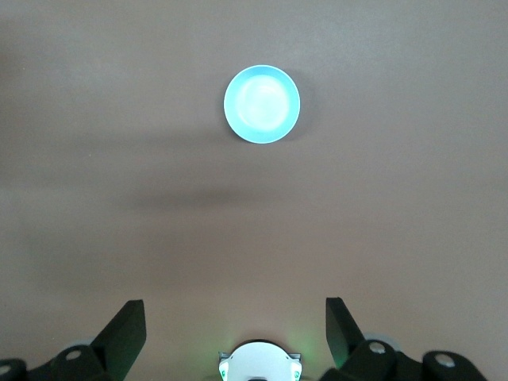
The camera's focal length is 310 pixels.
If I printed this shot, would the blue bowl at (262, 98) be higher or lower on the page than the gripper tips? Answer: higher
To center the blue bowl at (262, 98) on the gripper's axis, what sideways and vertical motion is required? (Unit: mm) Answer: right by 25 mm / up by 172 mm
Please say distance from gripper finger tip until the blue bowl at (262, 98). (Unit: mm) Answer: 404 mm
